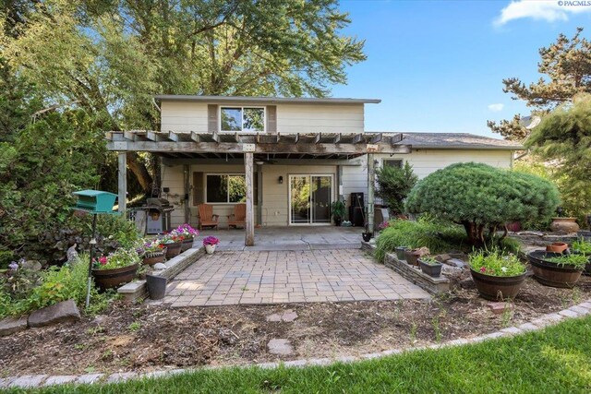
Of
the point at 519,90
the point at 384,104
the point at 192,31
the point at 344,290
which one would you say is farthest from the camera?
the point at 519,90

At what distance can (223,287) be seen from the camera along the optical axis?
404cm

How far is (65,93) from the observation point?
1011 cm

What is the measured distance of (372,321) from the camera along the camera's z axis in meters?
2.91

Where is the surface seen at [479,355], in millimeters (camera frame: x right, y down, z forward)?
(1395, 1203, 2201)

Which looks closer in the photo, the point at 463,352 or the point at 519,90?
the point at 463,352

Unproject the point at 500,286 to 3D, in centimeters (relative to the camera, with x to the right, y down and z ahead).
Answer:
(230, 100, 325)

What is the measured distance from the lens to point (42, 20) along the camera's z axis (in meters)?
9.73

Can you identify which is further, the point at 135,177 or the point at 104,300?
the point at 135,177

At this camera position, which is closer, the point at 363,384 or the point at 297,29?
the point at 363,384

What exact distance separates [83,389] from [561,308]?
4.39 metres

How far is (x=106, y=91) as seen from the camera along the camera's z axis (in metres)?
10.4

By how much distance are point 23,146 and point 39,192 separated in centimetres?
66

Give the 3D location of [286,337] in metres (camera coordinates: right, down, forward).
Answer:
(-0.08, 1.26, 2.62)

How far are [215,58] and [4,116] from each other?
39.5 ft

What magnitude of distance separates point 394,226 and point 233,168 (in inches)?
252

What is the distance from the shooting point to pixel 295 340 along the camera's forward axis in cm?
256

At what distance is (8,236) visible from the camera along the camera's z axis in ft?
12.5

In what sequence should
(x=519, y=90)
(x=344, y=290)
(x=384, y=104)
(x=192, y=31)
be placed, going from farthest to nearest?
(x=519, y=90)
(x=192, y=31)
(x=384, y=104)
(x=344, y=290)

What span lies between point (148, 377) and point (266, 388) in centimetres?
82

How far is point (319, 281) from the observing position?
4.30 metres

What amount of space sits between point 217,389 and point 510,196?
4385mm

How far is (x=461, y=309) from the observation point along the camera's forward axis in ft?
10.3
